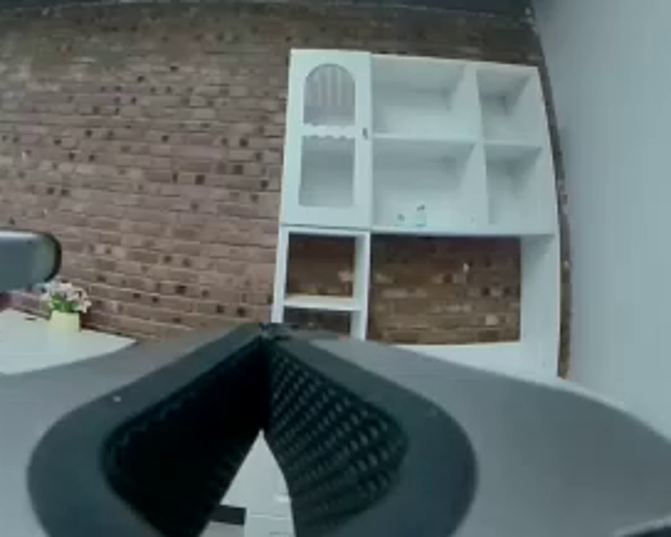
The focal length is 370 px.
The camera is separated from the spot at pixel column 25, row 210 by 1.38 meters.
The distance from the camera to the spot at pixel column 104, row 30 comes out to 1.37 meters.
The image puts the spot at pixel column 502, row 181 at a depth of 1.53 meters.
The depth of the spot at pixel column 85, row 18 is 1.34 meters.
